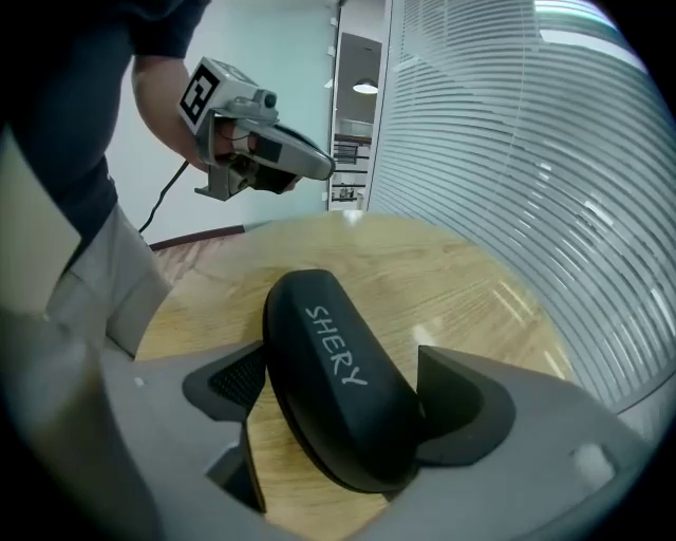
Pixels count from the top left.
- does pixel [433, 305] sit closer to the lens than pixel [322, 128] does
True or false?
- true
- From where this photo was taken, how far away is pixel [481, 269]? Answer in a sentence.
- Pixel [481, 269] sits about 0.26 m away.
- Calculate the distance from pixel [410, 192] to pixel [322, 128]. Tell me briefly.
- Close to 1.48 m.
- Please tell me the depth of pixel [348, 283] as seen from the camera. Answer in a sentence.
- That's 0.21 m.
